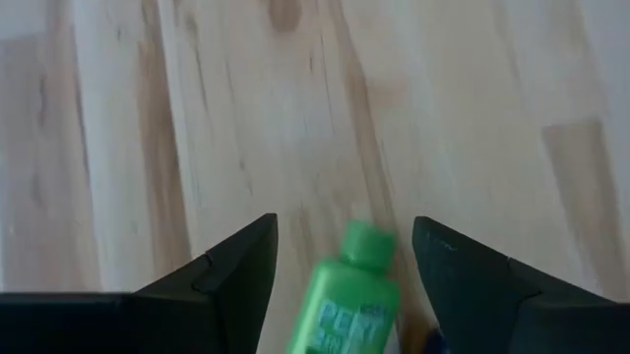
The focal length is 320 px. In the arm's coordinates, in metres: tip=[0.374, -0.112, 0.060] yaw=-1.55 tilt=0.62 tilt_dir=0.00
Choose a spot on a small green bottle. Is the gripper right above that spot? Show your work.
Small green bottle: pixel (346, 294)
Going straight down, the gripper lands at: (339, 242)
Error right in the image ≈ 0.003 m
Error up in the image ≈ -0.021 m
Image right, in the arm's axes = (cos(yaw), sin(yaw)) = (cos(-1.55), sin(-1.55)) = (0.021, -1.000)
Image up, in the arm's axes = (-sin(yaw), cos(yaw)) = (1.000, 0.021)
Move = error right × image right + error up × image up = 0.003 × (0.021, -1.000) + (-0.021) × (1.000, 0.021) = (-0.021, -0.003) m
Goal = tip + move = (0.374, -0.112) + (-0.021, -0.003) = (0.353, -0.115) m
Length of the move = √((-0.021)² + (-0.003)²) = 0.021 m
Lined up (within 0.02 m)? 0.021 ≥ 0.02, so no
